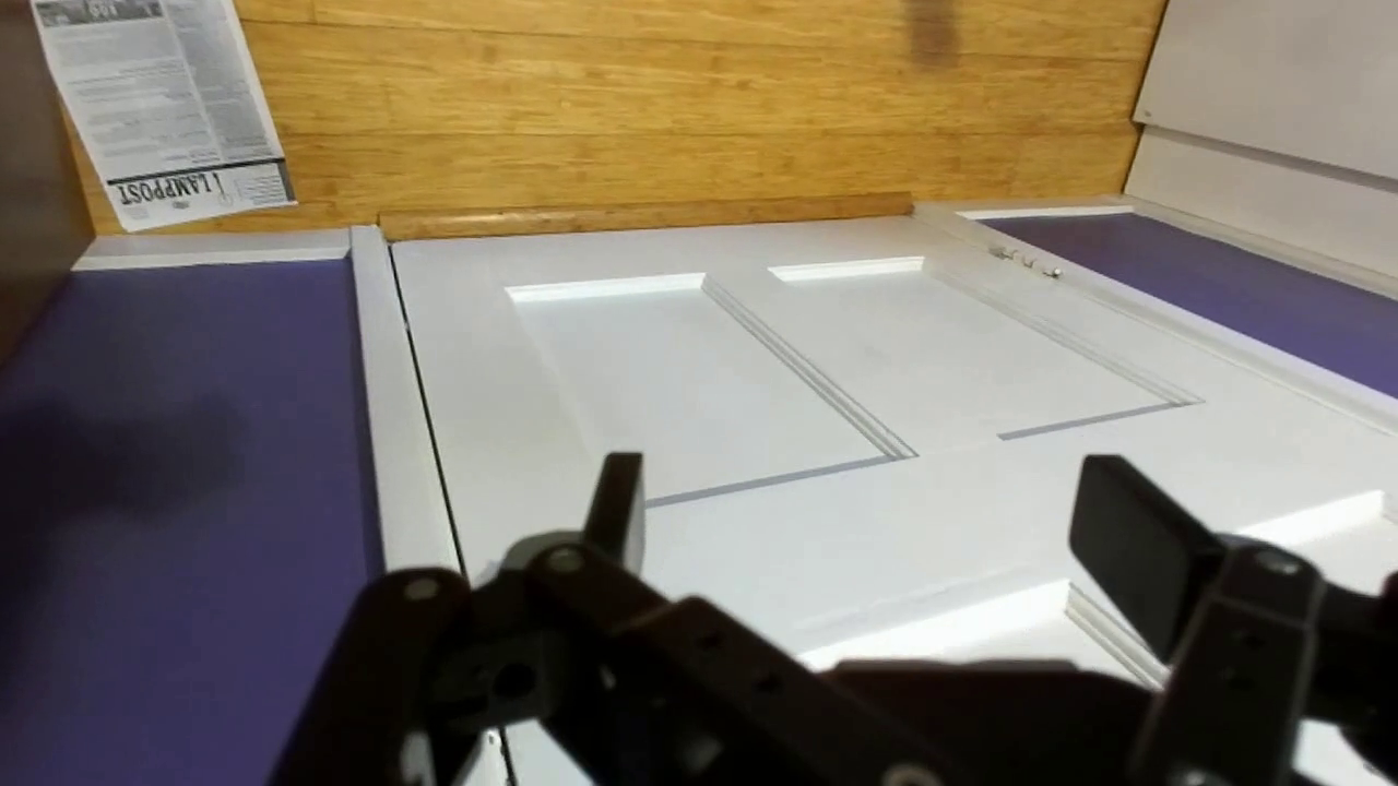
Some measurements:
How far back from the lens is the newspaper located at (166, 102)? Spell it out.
One hundred centimetres
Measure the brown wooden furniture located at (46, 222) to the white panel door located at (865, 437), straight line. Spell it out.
Ninety-three centimetres
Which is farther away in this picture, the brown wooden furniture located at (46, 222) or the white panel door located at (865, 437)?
The brown wooden furniture
